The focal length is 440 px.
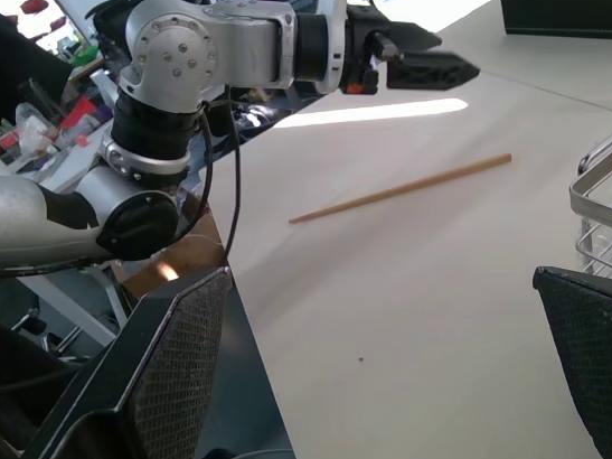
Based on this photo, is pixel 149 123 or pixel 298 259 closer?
pixel 149 123

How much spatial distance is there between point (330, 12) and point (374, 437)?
0.956ft

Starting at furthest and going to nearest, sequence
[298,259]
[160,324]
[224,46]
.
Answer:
[298,259]
[224,46]
[160,324]

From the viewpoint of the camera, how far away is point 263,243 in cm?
47.6

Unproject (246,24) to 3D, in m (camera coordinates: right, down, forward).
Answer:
(-0.040, -0.138, 0.303)

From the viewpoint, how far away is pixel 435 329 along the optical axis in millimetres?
310

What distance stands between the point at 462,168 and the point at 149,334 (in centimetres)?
40.4

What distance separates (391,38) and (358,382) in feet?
0.832

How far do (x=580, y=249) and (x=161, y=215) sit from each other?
0.287 m

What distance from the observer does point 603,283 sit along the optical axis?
0.078 m

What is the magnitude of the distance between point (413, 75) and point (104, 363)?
0.331 m

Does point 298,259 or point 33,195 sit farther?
point 298,259

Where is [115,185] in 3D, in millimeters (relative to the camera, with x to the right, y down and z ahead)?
(-147, -34, 346)

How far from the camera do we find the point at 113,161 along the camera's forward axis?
343 millimetres

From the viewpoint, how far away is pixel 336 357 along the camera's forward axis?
1.080ft

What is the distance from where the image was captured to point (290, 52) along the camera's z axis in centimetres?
32.0

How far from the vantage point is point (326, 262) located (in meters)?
0.412

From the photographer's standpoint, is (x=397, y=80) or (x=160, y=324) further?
(x=397, y=80)

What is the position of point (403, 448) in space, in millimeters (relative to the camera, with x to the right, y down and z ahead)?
(58, 131, 259)

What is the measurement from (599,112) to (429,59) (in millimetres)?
196

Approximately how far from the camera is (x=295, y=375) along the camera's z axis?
33.1 centimetres

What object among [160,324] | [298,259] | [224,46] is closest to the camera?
[160,324]

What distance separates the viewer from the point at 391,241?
397 millimetres
